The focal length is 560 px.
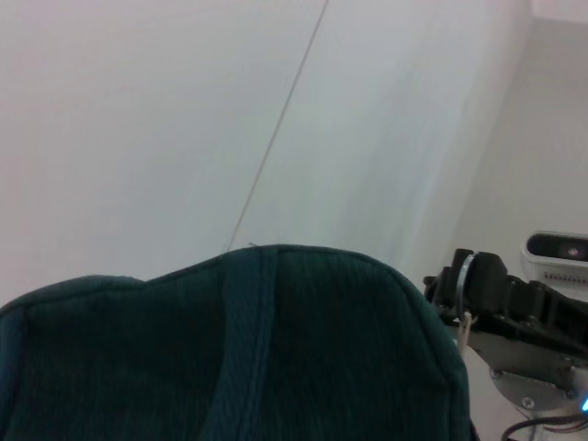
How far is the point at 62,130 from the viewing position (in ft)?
1.410

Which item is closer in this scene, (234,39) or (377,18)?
(234,39)

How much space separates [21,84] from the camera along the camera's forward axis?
0.390 meters

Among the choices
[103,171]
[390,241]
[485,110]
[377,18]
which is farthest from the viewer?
[485,110]

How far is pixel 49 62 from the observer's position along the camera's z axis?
402 millimetres

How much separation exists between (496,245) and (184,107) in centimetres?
119.2

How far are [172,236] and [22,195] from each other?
7.06 inches

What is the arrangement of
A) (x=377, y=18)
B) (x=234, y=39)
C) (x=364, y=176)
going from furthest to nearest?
1. (x=364, y=176)
2. (x=377, y=18)
3. (x=234, y=39)

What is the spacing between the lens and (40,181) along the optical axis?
0.429 m

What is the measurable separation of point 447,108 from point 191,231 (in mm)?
756

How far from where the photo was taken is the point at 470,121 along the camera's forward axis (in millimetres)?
1340

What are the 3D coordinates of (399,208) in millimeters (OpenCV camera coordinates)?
(221, -30, 1113)

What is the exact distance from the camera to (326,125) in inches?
30.31

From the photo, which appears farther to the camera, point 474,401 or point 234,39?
point 474,401

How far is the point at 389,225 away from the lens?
1100mm

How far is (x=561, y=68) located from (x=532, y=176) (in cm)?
31.2

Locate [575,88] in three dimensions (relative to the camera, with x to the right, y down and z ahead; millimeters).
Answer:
(771, -361, 1517)

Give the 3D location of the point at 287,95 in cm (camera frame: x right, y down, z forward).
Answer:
(-0.1, -15.2, 66.5)

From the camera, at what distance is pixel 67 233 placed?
0.467 m

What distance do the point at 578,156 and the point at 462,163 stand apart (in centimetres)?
34.3

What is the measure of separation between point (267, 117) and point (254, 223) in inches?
5.31

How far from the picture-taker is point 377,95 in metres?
0.870
